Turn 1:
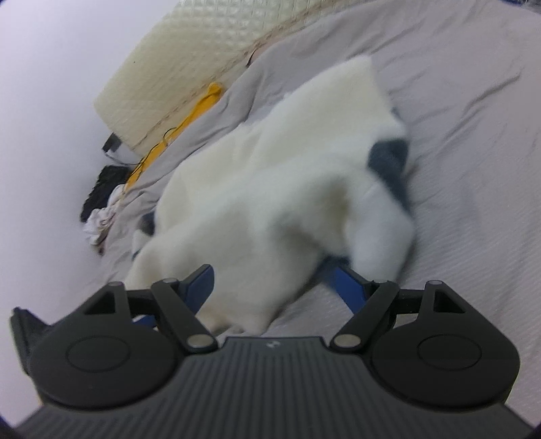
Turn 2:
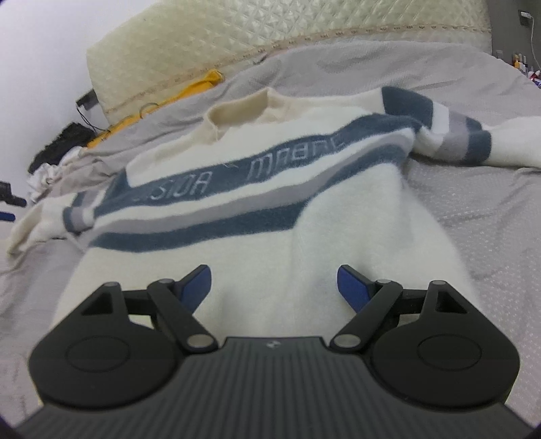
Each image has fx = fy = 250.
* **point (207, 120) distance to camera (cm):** 48.8
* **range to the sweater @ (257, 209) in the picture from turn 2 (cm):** 25.2
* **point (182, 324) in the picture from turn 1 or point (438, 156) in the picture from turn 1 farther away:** point (438, 156) in the picture from turn 1
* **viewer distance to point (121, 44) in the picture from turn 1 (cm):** 82.4
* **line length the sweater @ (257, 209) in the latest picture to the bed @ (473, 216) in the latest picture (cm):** 22.0
